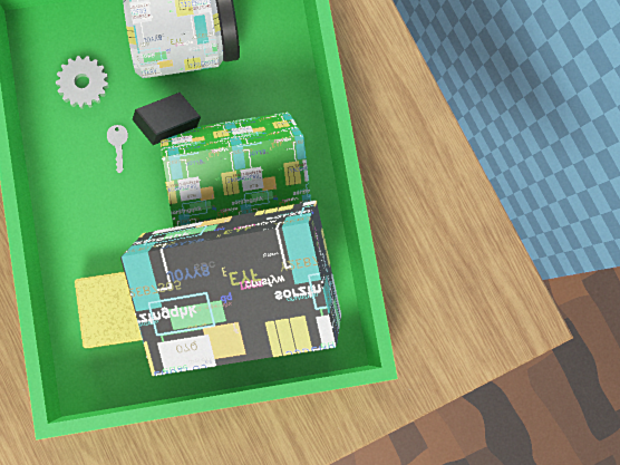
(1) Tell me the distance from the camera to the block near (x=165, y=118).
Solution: About 83.1 cm from the camera.
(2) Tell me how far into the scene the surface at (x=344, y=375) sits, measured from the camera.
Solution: Somewhere near 81.0 cm.
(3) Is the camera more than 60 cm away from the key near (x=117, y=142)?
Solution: Yes
